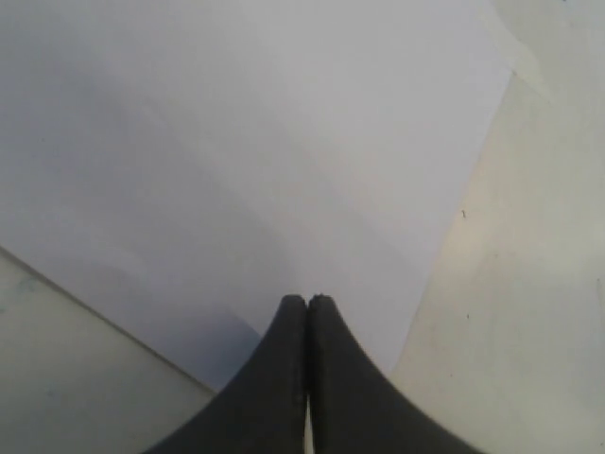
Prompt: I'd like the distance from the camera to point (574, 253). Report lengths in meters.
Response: I'd say 0.246 m.

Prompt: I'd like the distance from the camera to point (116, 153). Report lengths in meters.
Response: I'd say 0.132 m.

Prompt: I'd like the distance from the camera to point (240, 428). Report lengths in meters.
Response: I'd say 0.064 m.

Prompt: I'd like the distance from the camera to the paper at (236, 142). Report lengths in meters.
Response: I'd say 0.155 m.

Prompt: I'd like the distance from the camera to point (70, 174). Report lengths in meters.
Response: I'd say 0.124 m.

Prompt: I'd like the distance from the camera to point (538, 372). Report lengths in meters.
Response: I'd say 0.207 m.

